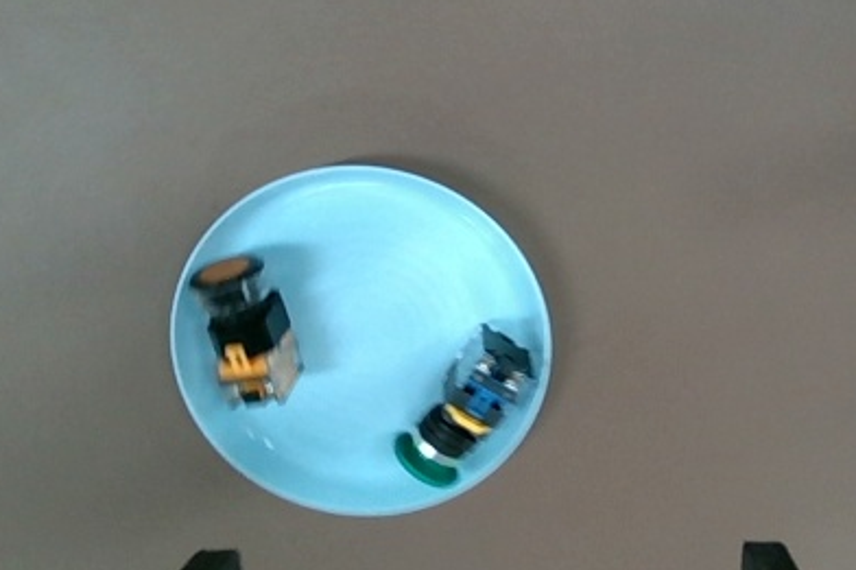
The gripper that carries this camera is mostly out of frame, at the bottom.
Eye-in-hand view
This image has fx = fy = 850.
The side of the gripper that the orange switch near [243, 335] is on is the left.
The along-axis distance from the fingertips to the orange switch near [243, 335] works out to 229 mm.
